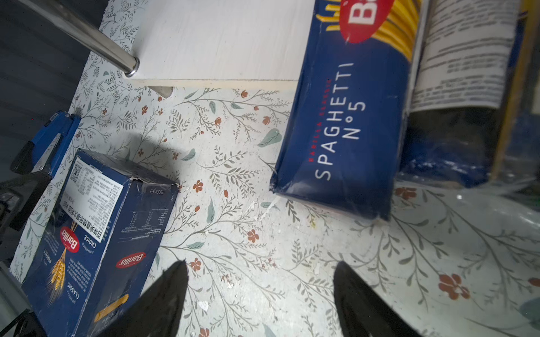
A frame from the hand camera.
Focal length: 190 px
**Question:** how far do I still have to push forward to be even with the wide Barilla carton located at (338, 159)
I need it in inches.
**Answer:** 1.4in.

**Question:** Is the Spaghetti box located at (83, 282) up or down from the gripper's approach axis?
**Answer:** Down.

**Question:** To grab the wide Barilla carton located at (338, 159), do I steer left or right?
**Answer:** Right.

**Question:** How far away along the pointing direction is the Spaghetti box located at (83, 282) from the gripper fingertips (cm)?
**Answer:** 7.6cm.

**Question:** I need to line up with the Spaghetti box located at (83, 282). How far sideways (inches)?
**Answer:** 7.9in left.

